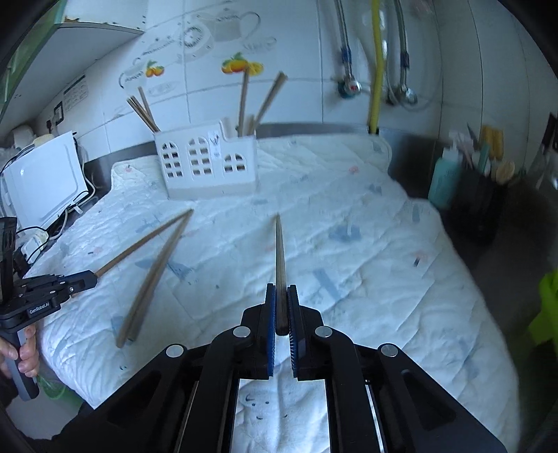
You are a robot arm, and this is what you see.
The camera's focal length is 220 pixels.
From this vantage point, how far off is the teal bottle located at column 443, row 181?
(A) 0.320 m (B) 0.165 m (C) 0.619 m
-> A
How far from the camera would you say the spot at pixel column 253, row 231 is?
(A) 0.598 m (B) 2.584 m (C) 1.243 m (D) 0.287 m
-> D
How far away from the viewer does the spot at pixel column 435, row 256 sit?
(A) 0.631 m (B) 0.223 m (C) 0.132 m (D) 0.375 m
-> B
Has the spot at pixel column 133, row 160 got more than 1.2 m of space between it and the camera?
(A) No (B) Yes
-> A
